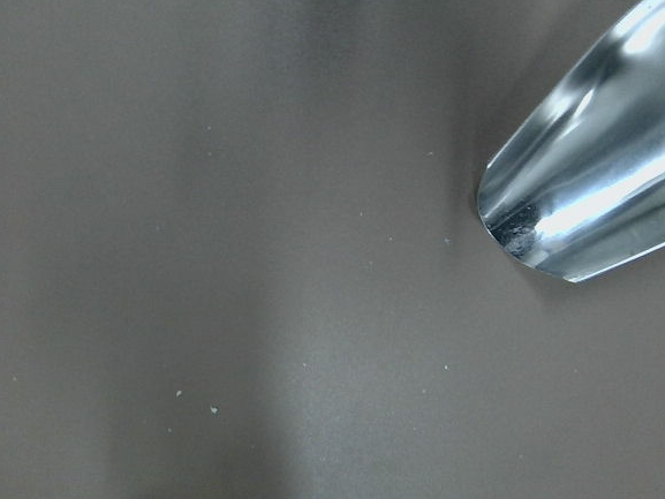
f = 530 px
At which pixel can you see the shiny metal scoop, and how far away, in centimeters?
(598, 195), 24.2 cm
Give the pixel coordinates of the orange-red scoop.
I can't tell, because I don't see any orange-red scoop.
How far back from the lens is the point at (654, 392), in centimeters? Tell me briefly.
Looks like 26.8 cm.
